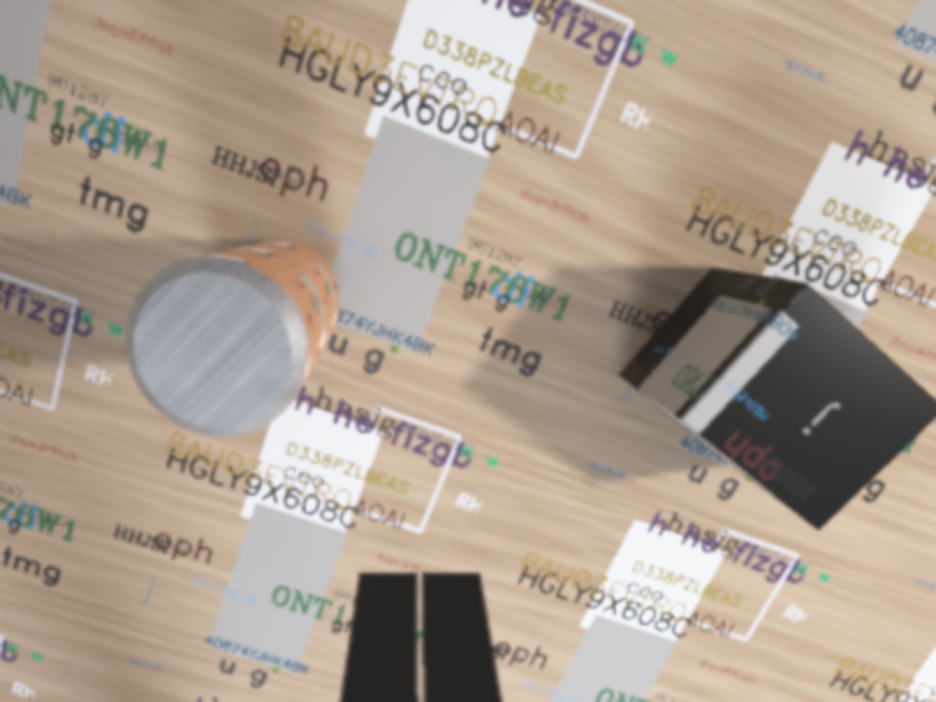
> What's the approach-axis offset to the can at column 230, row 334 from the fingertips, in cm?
Around 6.9 centimetres.
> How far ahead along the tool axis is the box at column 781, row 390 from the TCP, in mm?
Around 129 millimetres.
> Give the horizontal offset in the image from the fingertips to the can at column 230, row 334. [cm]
5.4 centimetres to the left.
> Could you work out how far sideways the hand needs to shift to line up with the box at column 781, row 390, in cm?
13.7 centimetres to the right.
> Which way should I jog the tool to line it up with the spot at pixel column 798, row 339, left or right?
Right.
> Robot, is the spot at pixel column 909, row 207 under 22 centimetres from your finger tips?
No.
